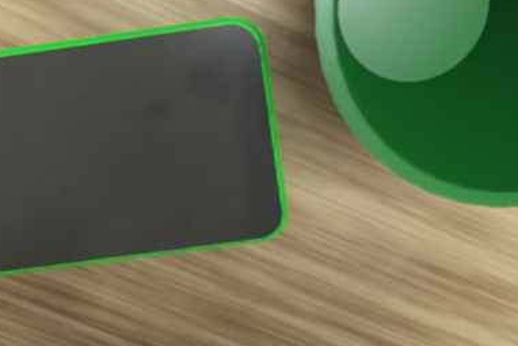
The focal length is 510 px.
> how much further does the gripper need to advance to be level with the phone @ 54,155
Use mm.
Approx. 81 mm
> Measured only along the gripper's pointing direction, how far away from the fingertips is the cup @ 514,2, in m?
Approx. 0.073 m
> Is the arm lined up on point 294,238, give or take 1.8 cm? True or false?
False
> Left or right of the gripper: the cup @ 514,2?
Right
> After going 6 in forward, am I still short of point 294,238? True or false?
False
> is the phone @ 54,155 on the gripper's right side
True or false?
False
